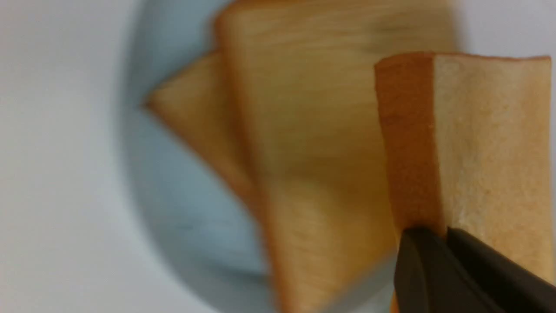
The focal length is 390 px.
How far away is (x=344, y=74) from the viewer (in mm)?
154

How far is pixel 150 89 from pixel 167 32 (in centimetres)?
2.2

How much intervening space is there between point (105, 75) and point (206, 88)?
0.118 ft

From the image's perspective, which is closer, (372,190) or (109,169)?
(109,169)

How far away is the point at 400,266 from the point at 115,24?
0.12 metres

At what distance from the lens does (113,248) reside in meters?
0.14

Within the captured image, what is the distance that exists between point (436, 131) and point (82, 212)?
11.9 cm

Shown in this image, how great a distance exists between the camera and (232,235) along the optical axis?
16.6 centimetres

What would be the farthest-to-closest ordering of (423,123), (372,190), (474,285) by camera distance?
(372,190), (423,123), (474,285)

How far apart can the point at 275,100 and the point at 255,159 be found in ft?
0.07

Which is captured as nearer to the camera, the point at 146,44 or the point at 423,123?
the point at 423,123

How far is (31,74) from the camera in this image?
126 millimetres

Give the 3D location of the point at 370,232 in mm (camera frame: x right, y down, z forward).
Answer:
(38, 30, 166)

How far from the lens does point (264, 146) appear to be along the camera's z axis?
5.37 inches

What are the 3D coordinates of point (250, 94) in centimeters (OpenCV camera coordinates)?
(-1.0, -2.2, 13.1)

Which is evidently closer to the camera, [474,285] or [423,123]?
[474,285]

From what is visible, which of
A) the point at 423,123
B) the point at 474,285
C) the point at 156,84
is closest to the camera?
the point at 474,285

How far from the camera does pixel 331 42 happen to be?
0.15 m

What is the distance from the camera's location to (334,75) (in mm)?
151

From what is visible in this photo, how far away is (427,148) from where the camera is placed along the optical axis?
0.366 ft

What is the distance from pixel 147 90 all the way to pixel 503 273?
0.12 meters

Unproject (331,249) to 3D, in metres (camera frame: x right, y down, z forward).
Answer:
(0.020, 0.035, 0.156)

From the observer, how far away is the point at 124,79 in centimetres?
14.0
